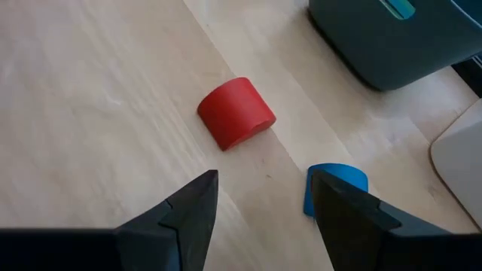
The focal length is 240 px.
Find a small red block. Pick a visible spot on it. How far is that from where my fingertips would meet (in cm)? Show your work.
Where the fingertips would meet: pixel (265, 177), depth ≈ 10.9 cm
Small red block: pixel (236, 115), depth ≈ 12.7 cm
Ahead = object depth - fingertip depth = 12.7 - 10.9 = 1.8 cm
Right of the fingertips ≈ -1.3 cm
Down from the fingertips ≈ -2.9 cm
Distance = √(ahead² + right² + down²) = √(1.8² + (-1.3)² + (-2.9)²) = 3.7 cm
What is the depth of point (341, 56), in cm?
22.1
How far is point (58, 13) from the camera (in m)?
0.134
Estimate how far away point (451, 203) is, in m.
0.190
